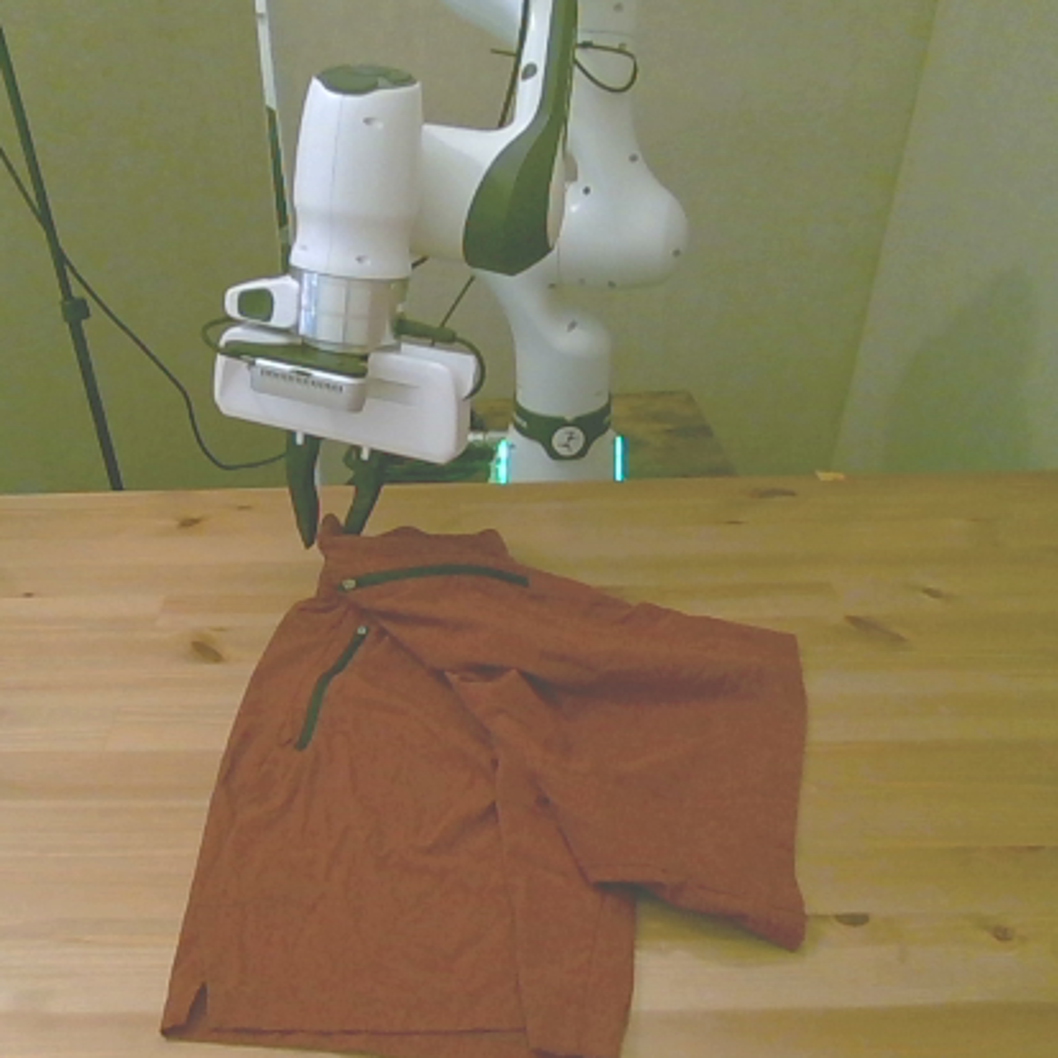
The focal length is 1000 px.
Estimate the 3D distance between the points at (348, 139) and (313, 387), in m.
0.178
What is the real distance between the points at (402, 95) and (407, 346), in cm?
16.4
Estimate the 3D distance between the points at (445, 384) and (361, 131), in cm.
17.4
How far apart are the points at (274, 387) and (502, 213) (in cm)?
20.9
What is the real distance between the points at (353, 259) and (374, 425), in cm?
12.2
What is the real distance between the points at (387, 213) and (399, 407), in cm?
13.5
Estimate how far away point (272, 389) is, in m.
0.756
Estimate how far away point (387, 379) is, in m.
0.724
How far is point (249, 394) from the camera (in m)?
0.765
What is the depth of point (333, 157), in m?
0.647
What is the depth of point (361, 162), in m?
0.646
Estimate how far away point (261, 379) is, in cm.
75.6
